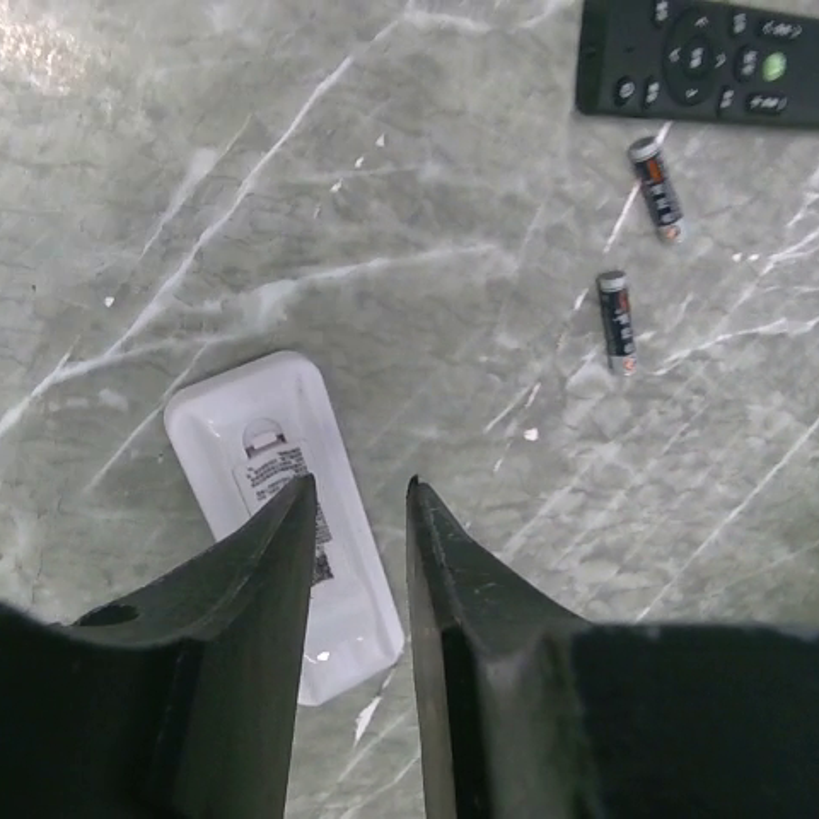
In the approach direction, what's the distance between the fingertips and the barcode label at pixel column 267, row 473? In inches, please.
Approx. 1.3 in.
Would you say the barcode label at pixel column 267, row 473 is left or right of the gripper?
Left, judging by the image.
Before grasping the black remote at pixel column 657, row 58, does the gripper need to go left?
No.
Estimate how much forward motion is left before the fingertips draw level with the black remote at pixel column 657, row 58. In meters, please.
Roughly 0.153 m ahead of the tips.
